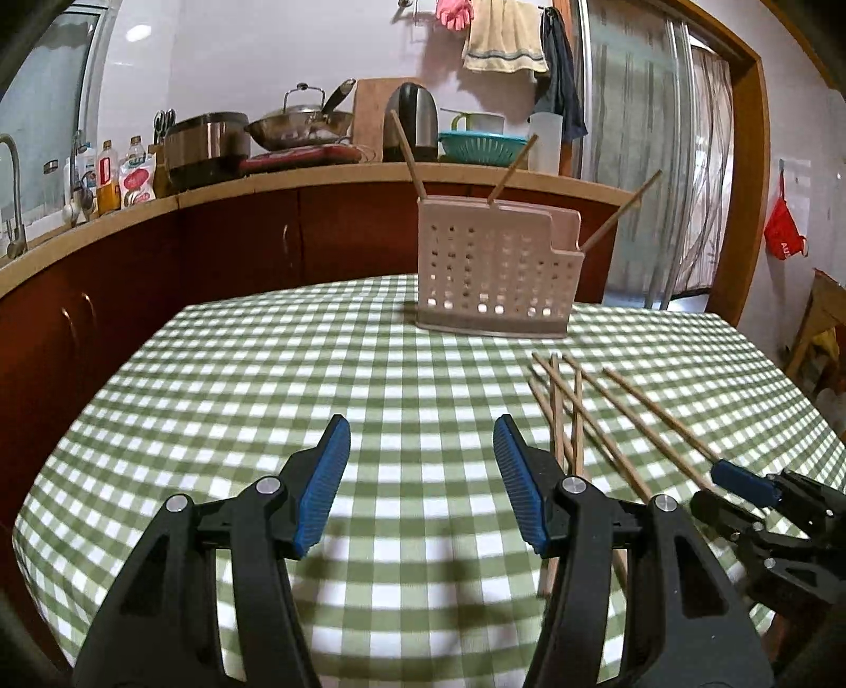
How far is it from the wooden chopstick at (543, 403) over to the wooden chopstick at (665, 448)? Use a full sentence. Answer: The wooden chopstick at (543, 403) and the wooden chopstick at (665, 448) are 12 centimeters apart.
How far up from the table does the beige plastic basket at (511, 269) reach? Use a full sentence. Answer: As it sits, the beige plastic basket at (511, 269) is 14 centimeters tall.
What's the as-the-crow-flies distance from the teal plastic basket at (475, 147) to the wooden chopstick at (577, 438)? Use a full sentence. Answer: The 3D distance between the teal plastic basket at (475, 147) and the wooden chopstick at (577, 438) comes to 86 centimeters.
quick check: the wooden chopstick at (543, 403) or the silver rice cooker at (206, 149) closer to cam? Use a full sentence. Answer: Between the wooden chopstick at (543, 403) and the silver rice cooker at (206, 149), the one closer to the camera is the wooden chopstick.
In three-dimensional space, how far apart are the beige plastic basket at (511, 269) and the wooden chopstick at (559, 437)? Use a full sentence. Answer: The real-world distance between the beige plastic basket at (511, 269) and the wooden chopstick at (559, 437) is approximately 18 centimeters.
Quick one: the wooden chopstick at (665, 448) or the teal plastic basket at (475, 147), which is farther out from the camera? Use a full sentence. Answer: Between the teal plastic basket at (475, 147) and the wooden chopstick at (665, 448), the greater distance from the camera belongs to the teal plastic basket.
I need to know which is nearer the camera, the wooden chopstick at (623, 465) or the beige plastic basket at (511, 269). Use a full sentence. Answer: For the wooden chopstick at (623, 465) versus the beige plastic basket at (511, 269), closer to the camera is the wooden chopstick.
